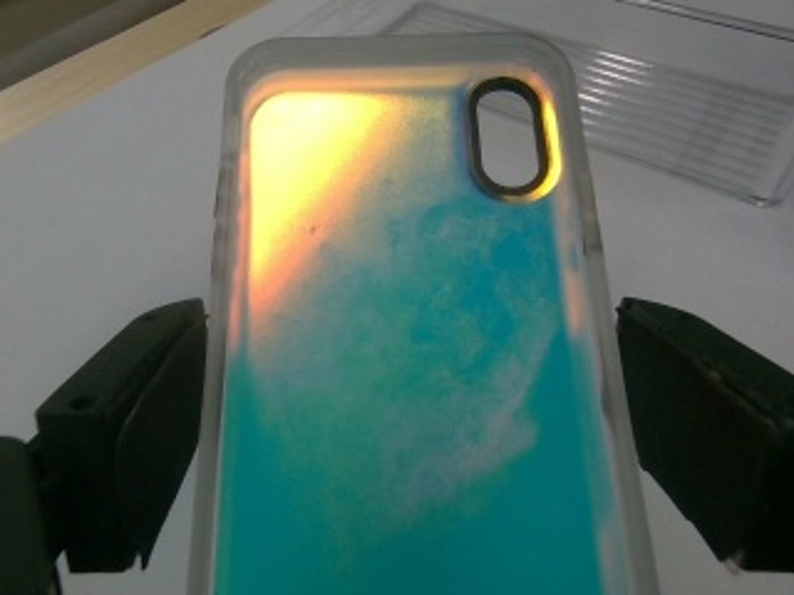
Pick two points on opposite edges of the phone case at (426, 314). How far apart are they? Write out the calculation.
Physical span ≈ 6.5 cm
Endpoints: (212, 314), (609, 314)
Span in the image = 609 − 212 = 397 px
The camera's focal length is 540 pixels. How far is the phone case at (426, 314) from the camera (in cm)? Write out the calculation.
Depth = focal length × physical span / span in the image = 540 × 6.5 / 397 = 8.8 cm
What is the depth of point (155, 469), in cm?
7.7
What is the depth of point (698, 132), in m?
0.273
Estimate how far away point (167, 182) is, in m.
0.274
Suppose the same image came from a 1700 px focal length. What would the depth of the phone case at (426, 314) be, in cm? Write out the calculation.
Depth = focal length × physical span / span in the image = 1700 × 6.5 / 397 = 27.8 cm
